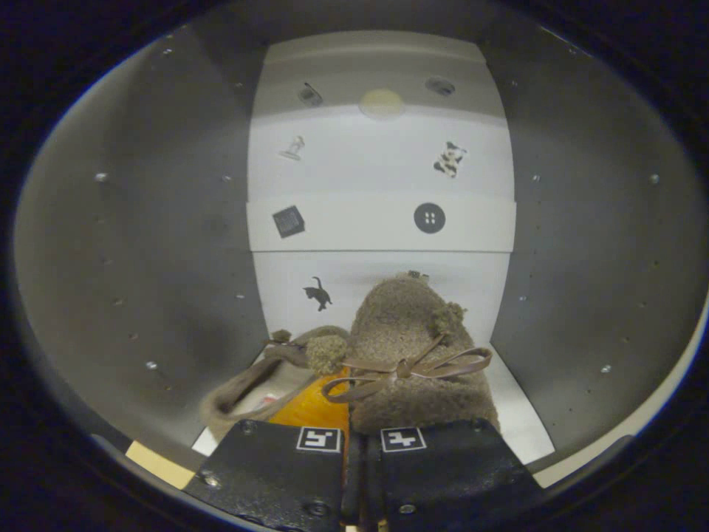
Looking at this photo, what's the depth of the black-and-white spotted sticker seen at (x=449, y=159)?
a. 514 mm
b. 256 mm
-> b. 256 mm
Looking at this photo, what's the depth of the black cat-shaped sticker seen at (x=319, y=295)?
a. 603 mm
b. 87 mm
c. 166 mm
d. 317 mm
-> d. 317 mm
Looking at this photo, what's the depth of the small grey figure sticker seen at (x=294, y=148)?
a. 270 mm
b. 152 mm
c. 853 mm
d. 480 mm
-> a. 270 mm
Looking at this photo, what's the depth of the pale round disc seen at (x=382, y=103)?
a. 246 mm
b. 65 mm
c. 126 mm
d. 33 mm
-> a. 246 mm
Looking at this photo, what's the depth of the black square sticker seen at (x=288, y=221)?
a. 292 mm
b. 566 mm
-> a. 292 mm
Looking at this photo, what's the depth of the point at (x=552, y=298)?
a. 186 mm
b. 123 mm
-> a. 186 mm
